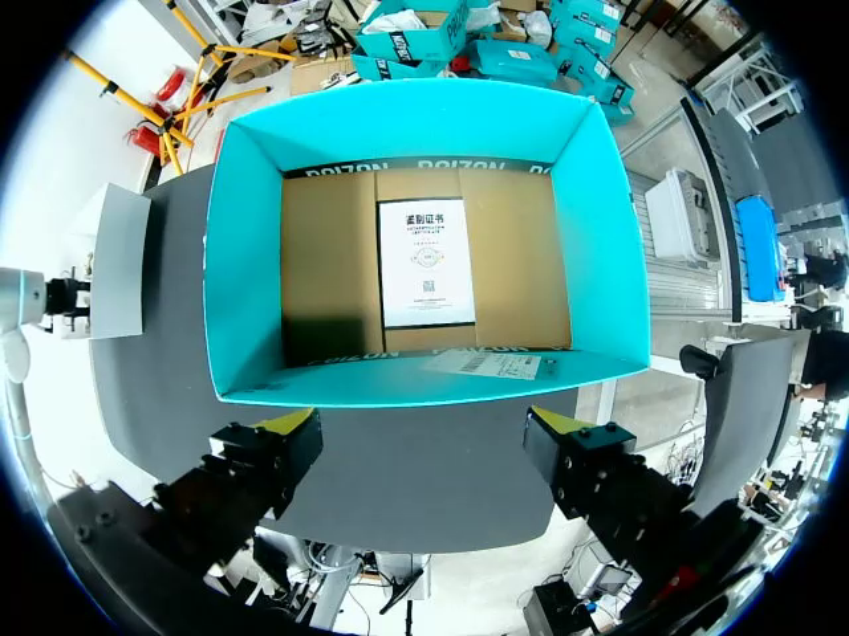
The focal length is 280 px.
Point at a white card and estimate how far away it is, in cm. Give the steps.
Location: (425, 263)
Endpoints: (379, 267), (470, 260)
Apparent size = √((470 − 379)² + (267 − 260)²) = 91 px
Physical size ≈ 11.6 cm
Depth = focal length × physical size / apparent size = 280 × 11.6 / 91 = 35.7 cm
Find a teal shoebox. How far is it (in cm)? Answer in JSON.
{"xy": [251, 265], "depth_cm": 26.8}
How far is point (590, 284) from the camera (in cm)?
29.2
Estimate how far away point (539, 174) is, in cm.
34.1
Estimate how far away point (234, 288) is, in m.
0.235
